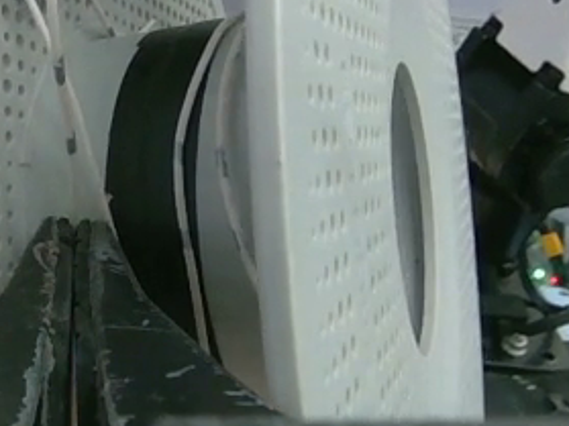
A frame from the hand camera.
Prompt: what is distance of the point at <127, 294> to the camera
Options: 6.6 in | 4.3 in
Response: 4.3 in

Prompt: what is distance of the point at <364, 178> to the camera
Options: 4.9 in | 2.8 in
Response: 4.9 in

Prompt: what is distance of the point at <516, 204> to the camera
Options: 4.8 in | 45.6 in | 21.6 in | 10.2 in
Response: 21.6 in

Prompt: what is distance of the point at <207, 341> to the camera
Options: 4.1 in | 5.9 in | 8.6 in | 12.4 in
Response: 5.9 in

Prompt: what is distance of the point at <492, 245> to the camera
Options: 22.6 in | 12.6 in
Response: 22.6 in

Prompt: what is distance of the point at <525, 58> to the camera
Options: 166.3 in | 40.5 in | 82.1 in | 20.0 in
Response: 20.0 in

